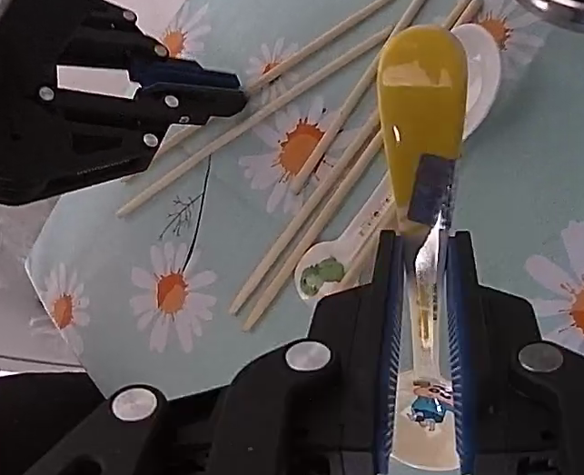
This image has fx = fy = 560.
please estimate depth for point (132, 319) approximately 30.7 centimetres
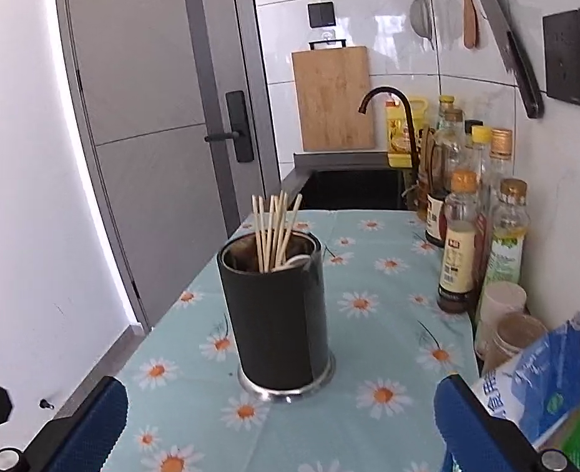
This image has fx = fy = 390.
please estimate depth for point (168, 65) approximately 135.8 centimetres
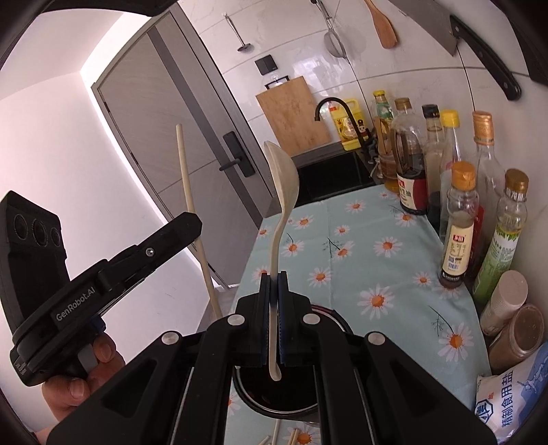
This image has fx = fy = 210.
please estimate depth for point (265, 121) approximately 96.6 centimetres
